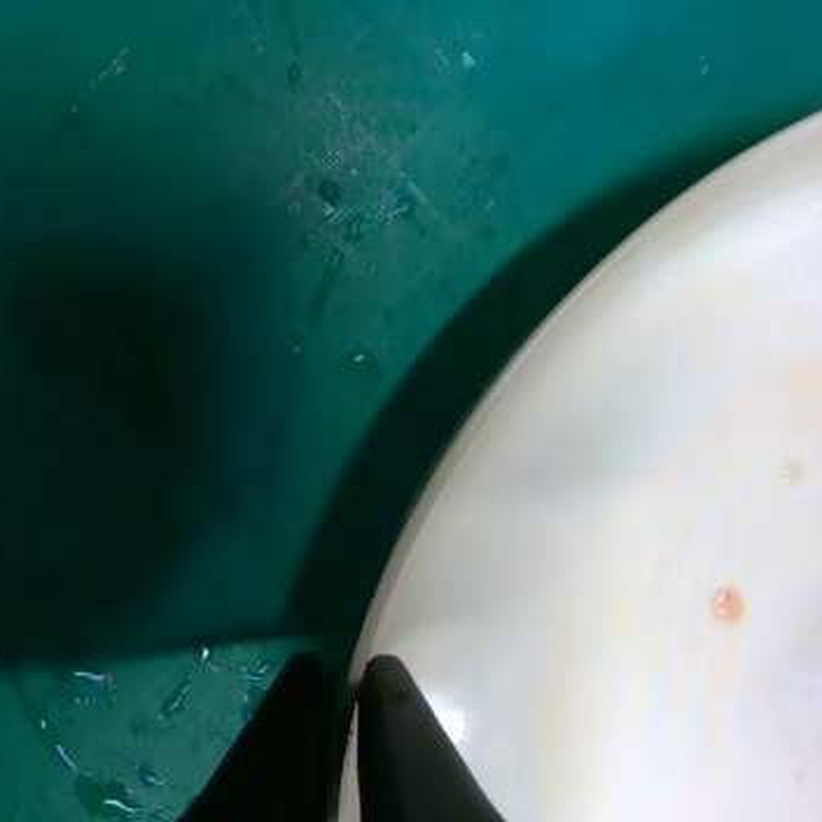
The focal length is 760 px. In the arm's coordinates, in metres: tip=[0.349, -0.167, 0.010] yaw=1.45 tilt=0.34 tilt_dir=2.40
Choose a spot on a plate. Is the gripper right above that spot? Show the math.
Plate: at (762, 444)
Where the gripper would land: (319, 640)
Error right in the picture ≈ 0.067 m
Error up in the picture ≈ 0.027 m
Picture right, in the arm's axes = (cos(yaw), sin(yaw)) = (cos(1.45), sin(1.45)) = (0.121, 0.993)
Picture up, in the arm's axes = (-sin(yaw), cos(yaw)) = (-0.993, 0.121)
Move = error right × picture right + error up × picture up = 0.067 × (0.121, 0.993) + 0.027 × (-0.993, 0.121) = (-0.019, 0.070) m
Target = tip + move = (0.349, -0.167) + (-0.019, 0.070) = (0.330, -0.097) m
Distance to move = √((-0.019)² + 0.070²) = 0.073 m
Lined up (within 0.02 m)? 0.073 ≥ 0.02, so no
